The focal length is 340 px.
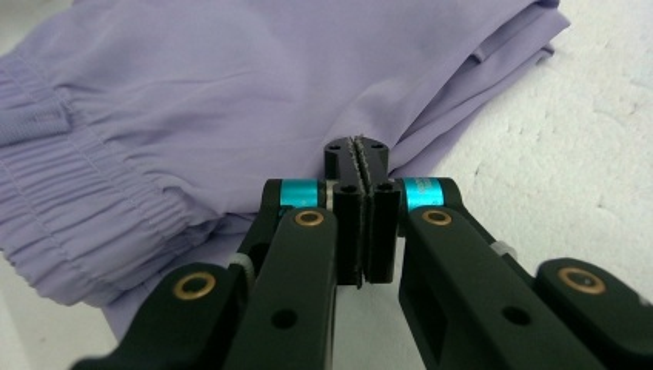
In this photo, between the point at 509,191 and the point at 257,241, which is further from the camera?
the point at 509,191

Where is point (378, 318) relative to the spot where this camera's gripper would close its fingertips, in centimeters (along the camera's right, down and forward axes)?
(0.7, 3.4, -1.0)

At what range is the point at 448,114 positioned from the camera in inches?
4.80

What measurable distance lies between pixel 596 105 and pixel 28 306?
224 mm

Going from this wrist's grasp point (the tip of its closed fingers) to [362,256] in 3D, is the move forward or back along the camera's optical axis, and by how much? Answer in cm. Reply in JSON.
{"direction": "back", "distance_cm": 2.3}

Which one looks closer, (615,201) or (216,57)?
(615,201)

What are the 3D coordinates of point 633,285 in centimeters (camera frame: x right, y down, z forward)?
(8.7, 2.9, 9.4)

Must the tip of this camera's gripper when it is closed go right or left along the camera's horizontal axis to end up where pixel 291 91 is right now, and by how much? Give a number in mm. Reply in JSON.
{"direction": "left", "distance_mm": 23}

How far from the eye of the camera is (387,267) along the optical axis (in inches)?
3.49

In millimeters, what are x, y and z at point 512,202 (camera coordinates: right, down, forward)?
(62, 6, 112)

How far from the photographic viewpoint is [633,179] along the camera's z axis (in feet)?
0.355

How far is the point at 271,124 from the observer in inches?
5.20

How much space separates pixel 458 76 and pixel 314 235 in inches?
3.65

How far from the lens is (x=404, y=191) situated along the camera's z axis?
0.279ft

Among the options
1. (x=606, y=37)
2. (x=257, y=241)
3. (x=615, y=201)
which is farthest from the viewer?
(x=606, y=37)

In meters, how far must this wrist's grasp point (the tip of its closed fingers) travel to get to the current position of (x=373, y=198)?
0.033

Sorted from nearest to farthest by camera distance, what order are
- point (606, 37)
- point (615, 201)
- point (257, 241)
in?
point (257, 241)
point (615, 201)
point (606, 37)

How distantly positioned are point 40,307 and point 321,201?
0.119 metres

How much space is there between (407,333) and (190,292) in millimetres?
67

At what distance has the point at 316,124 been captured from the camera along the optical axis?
0.128 m

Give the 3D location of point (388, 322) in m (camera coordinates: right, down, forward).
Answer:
(0.019, 0.042, 0.101)

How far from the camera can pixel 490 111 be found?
0.425 ft

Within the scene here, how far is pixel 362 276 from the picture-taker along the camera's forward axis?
98 millimetres

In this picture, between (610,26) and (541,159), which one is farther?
(610,26)

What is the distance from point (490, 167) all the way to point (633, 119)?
0.053m

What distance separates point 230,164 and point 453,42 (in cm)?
9.2

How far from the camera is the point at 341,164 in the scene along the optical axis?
94mm
